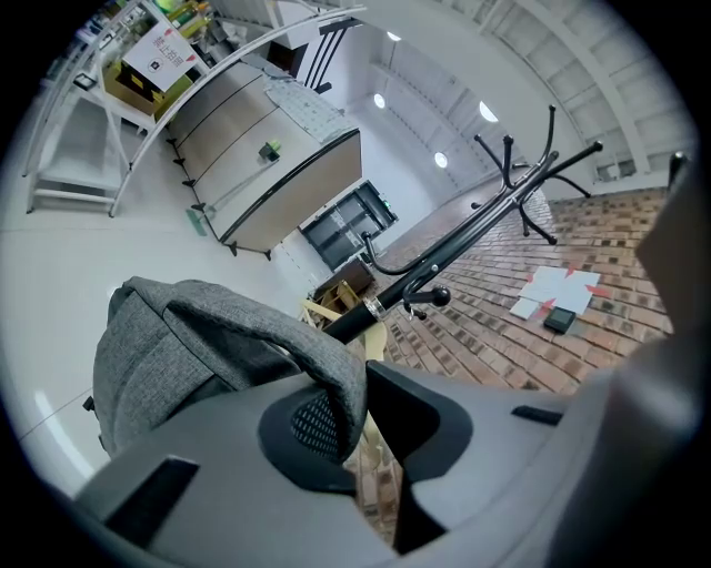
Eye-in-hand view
> what is distance of the coat rack at [467, 239] to the camera
Answer in feet. Not visible? Then just say unknown.
0.9
> How far away from the viewer does the point at [237, 257] sit in feet?
5.1
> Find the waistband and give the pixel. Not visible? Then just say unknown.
unknown
